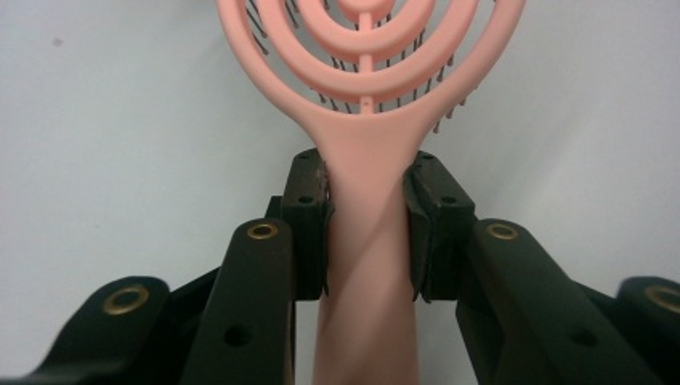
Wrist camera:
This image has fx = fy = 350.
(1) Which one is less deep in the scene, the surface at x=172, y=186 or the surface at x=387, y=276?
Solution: The surface at x=387, y=276.
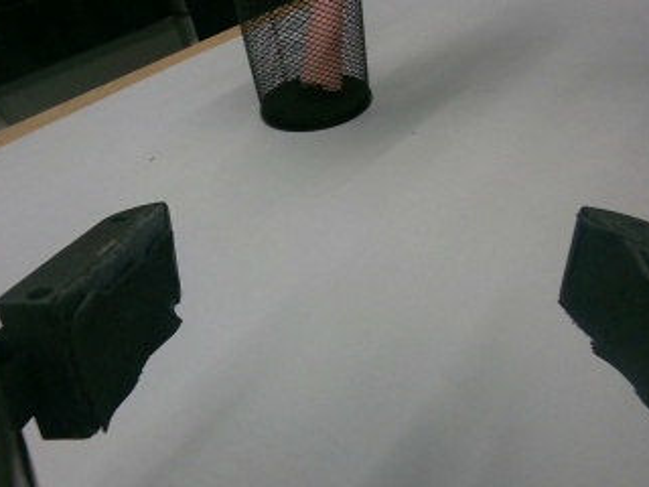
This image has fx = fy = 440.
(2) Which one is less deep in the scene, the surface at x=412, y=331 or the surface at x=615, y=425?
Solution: The surface at x=615, y=425.
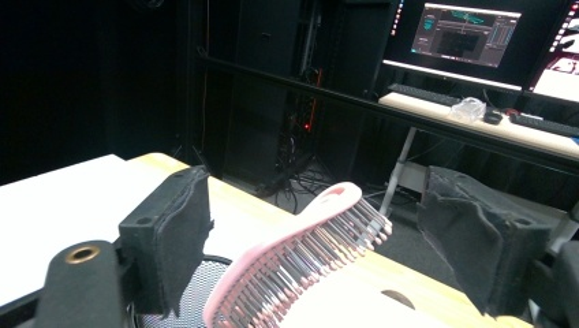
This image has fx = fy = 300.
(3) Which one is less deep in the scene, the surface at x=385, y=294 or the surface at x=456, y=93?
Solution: The surface at x=385, y=294.
